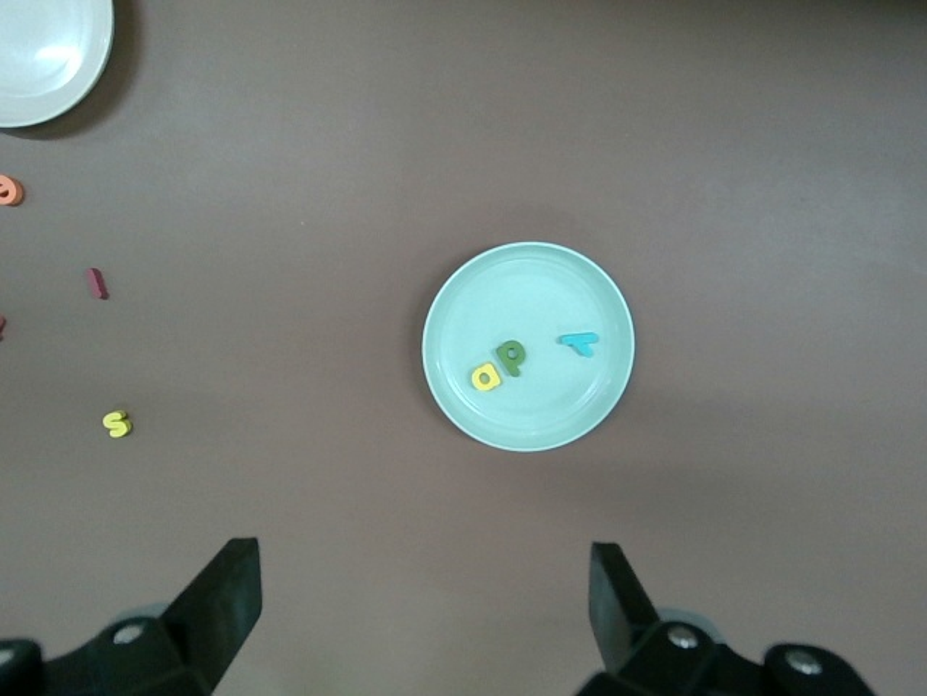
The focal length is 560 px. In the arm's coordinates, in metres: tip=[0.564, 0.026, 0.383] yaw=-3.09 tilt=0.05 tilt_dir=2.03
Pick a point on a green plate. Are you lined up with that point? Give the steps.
Green plate: at (507, 421)
Spot straight below the gripper: (444, 351)
Gap right in the image ~ 0.059 m
Gap up in the image ~ -0.071 m
Image right, in the arm's axes = (cos(yaw), sin(yaw)) = (cos(-3.09), sin(-3.09)) = (-0.999, -0.052)
Image up, in the arm's axes = (-sin(yaw), cos(yaw)) = (0.052, -0.999)
Move = gap right * image right + gap up * image up = 0.059 * (-0.999, -0.052) + (-0.071) * (0.052, -0.999) = (-0.063, 0.068) m
New position = tip + move = (0.564, 0.026) + (-0.063, 0.068) = (0.501, 0.094) m
Length of the move = sqrt((-0.063)**2 + 0.068**2) = 0.093 m
Lined up (within 0.02 m)? 0.093 >= 0.02, so no
